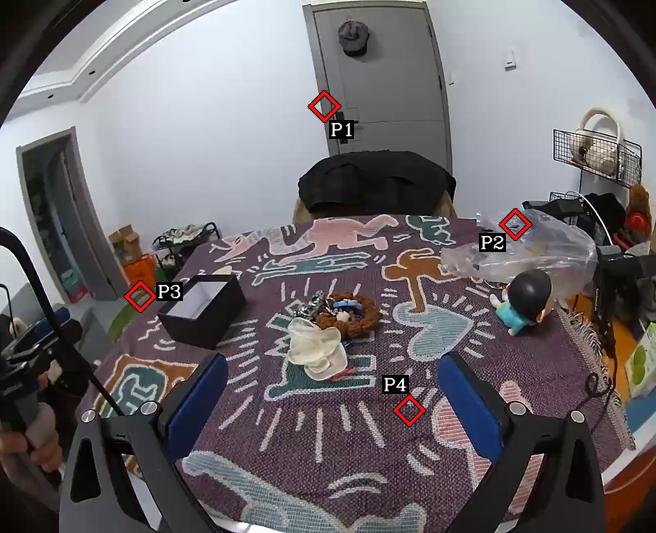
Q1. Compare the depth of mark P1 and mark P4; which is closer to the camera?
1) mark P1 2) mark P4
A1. 2)

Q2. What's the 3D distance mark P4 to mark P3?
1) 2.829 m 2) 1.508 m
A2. 1)

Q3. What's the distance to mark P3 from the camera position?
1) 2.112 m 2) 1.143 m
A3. 1)

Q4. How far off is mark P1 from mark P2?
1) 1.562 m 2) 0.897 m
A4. 1)

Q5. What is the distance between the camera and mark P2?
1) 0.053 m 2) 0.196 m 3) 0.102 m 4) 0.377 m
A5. 4)

